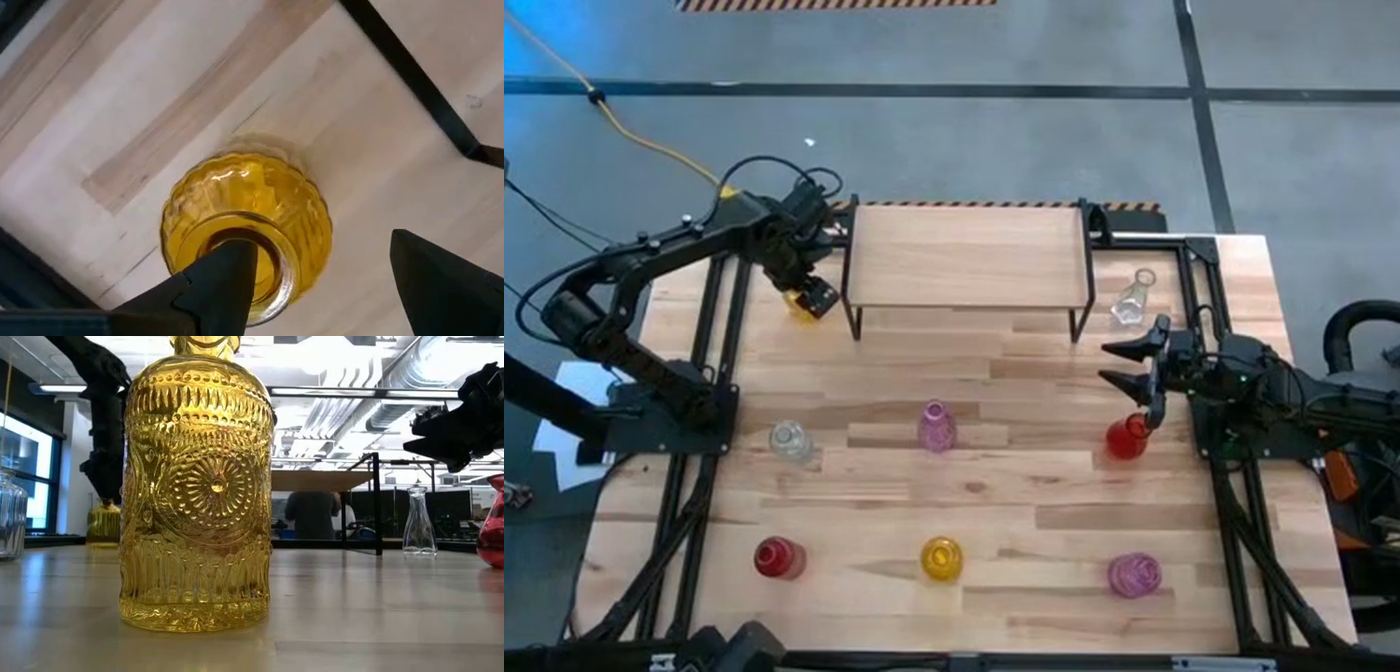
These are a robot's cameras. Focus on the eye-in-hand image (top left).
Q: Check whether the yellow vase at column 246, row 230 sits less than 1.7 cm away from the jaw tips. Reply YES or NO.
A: NO.
